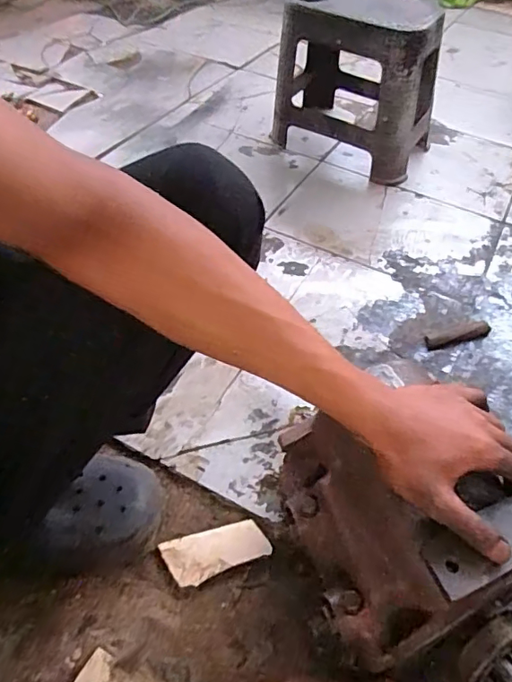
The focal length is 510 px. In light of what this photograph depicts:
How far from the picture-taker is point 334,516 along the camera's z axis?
1.525ft

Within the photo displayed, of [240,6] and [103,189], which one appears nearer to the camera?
[103,189]

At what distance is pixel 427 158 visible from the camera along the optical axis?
104.5cm

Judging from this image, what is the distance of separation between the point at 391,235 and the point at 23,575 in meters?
0.707

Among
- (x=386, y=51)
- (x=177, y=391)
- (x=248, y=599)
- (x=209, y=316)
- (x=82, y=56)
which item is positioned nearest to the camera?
(x=209, y=316)

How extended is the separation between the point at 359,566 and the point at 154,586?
0.254 m

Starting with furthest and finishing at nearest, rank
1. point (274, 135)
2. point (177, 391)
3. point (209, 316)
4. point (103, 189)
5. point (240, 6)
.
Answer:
point (240, 6), point (274, 135), point (177, 391), point (209, 316), point (103, 189)

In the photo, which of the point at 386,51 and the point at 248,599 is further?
the point at 386,51

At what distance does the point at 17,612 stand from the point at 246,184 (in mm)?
485

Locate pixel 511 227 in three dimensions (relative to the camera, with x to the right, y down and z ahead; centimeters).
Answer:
(49.3, -21.9, 90.3)

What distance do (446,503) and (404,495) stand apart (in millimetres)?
30

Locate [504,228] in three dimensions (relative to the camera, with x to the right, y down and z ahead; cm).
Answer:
(47.6, -21.5, 89.9)

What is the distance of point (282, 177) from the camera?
1000 millimetres

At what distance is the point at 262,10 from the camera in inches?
63.25

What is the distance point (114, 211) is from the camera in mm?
302

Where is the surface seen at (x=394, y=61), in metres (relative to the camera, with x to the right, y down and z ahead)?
(0.244, -0.494, 0.817)

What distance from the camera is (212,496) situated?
63.6cm

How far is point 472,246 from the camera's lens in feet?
2.861

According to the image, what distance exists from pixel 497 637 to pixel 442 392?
0.644 feet

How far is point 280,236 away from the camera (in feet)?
2.929

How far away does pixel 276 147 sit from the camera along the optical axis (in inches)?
42.73

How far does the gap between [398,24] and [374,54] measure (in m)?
0.062

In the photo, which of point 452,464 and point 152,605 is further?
point 152,605
